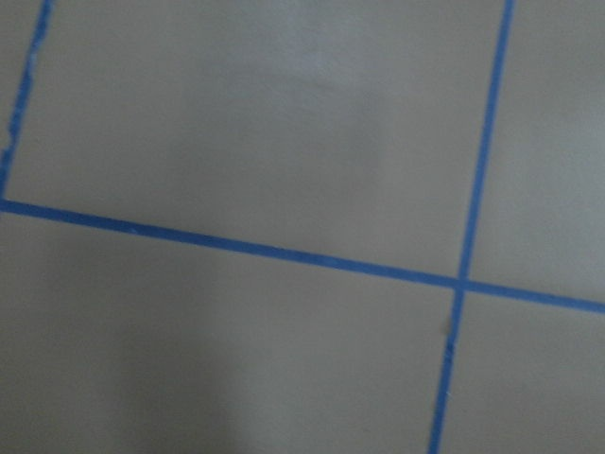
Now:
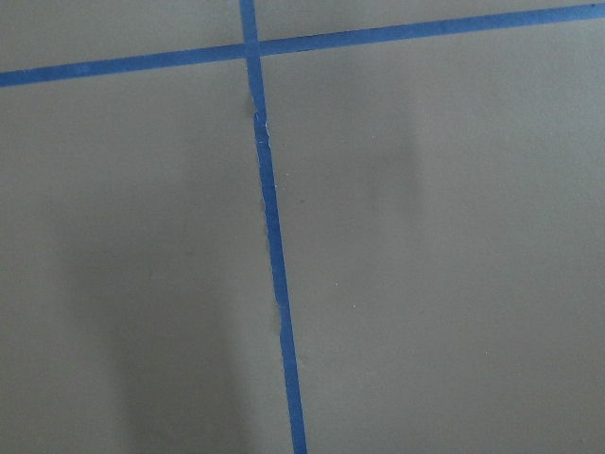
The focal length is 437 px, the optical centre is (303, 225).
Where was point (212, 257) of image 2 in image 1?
[384, 439]
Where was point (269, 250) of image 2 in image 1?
[430, 445]
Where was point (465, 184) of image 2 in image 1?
[587, 432]
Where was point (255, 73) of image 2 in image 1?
[459, 303]
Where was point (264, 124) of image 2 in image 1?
[453, 343]
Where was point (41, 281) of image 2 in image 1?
[239, 422]
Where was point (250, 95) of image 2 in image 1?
[450, 318]
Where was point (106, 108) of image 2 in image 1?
[339, 296]
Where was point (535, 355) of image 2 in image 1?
out of view
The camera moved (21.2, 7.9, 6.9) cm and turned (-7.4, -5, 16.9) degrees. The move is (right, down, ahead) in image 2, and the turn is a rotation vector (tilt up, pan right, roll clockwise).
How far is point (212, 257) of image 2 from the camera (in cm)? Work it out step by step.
In image 1: (384, 439)
Lens distortion: small
With the camera's turn undone = (384, 439) rotated by (7.4, 5, -16.9) degrees = (468, 341)
Disparity in x = 468 − 212 = 256 px
Pixels from centre = 468 − 303 = 165 px
Depth = (focal length × move right − pixels from centre × move ahead) ÷ disparity = (437 × 21.2 − 165 × 6.9) ÷ 256 = (9264.4 − 1138.5) ÷ 256 = 8125.9 ÷ 256 = 31.7 cm
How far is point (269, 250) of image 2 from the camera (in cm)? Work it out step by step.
In image 1: (430, 445)
Lens distortion: small
With the camera's turn undone = (430, 445) rotated by (7.4, 5, -16.9) degrees = (515, 335)
Disparity in x = 515 − 269 = 246 px
Pixels from centre = 515 − 303 = 212 px
Depth = (focal length × move right − pixels from centre × move ahead) ÷ disparity = (437 × 21.2 − 212 × 6.9) ÷ 246 = (9264.4 − 1462.8) ÷ 246 = 7801.6 ÷ 246 = 31.7 cm
